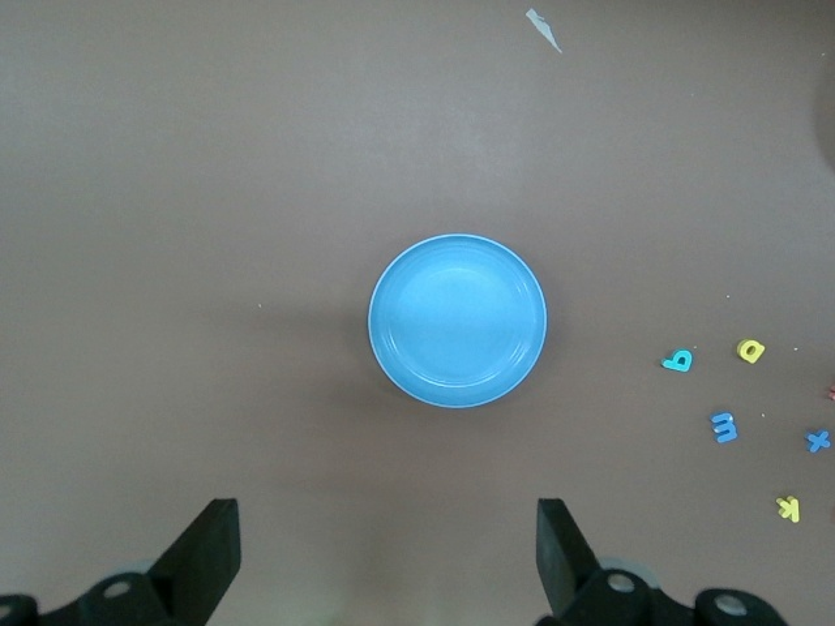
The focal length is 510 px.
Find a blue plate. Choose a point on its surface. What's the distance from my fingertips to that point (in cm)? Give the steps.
Where the fingertips would meet: pixel (389, 509), depth: about 16.4 cm
Blue plate: pixel (457, 312), depth: about 57.4 cm
Forward = object depth - fingertip depth = 57.4 - 16.4 = 41.0 cm
Right of the fingertips: about 5.1 cm
Down from the fingertips: about -6.9 cm
Total distance = sqrt(forward^2 + right^2 + down^2) = sqrt(41.0^2 + 5.1^2 + (-6.9)^2) = 41.9 cm
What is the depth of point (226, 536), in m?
0.145
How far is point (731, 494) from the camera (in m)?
0.626
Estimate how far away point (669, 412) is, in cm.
60.5
